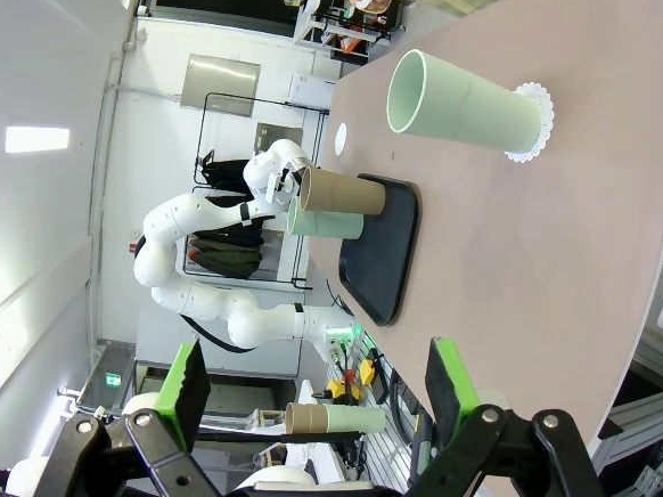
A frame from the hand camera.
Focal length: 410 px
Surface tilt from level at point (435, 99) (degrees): 85
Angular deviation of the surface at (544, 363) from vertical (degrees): 90
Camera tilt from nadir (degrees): 73
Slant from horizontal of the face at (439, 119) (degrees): 84
